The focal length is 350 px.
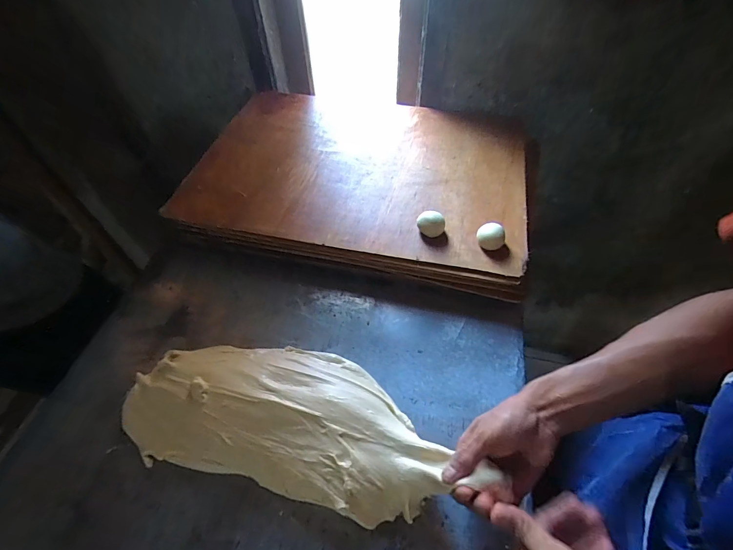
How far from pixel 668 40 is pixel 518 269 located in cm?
53.7

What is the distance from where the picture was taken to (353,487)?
1.234ft

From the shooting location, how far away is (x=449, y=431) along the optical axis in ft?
1.44

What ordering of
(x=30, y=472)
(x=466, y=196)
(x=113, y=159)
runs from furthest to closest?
(x=113, y=159) → (x=466, y=196) → (x=30, y=472)

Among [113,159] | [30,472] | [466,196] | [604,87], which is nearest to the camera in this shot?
[30,472]

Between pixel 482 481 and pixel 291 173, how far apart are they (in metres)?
0.57

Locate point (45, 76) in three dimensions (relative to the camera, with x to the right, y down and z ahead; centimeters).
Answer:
(-86.3, -53.2, 95.3)

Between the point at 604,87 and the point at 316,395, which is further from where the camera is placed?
the point at 604,87

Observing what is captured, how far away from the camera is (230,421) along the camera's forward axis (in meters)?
0.42

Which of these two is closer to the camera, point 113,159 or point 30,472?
point 30,472

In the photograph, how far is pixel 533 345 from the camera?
1.44 meters

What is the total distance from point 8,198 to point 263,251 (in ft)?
4.82

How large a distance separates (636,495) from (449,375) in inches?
8.79

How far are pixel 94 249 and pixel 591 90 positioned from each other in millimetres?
1969

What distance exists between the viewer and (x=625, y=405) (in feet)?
1.21

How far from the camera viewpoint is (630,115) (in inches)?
29.27

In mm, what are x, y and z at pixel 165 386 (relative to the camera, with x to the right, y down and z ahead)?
(-262, 144, 460)

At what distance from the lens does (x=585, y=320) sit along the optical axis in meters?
1.29

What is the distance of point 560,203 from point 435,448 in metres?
0.82

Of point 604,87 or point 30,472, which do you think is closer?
point 30,472

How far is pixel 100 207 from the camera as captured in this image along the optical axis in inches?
58.49

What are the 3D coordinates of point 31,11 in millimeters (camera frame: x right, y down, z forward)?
(-787, -619, 832)

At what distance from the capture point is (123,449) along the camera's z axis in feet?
1.46
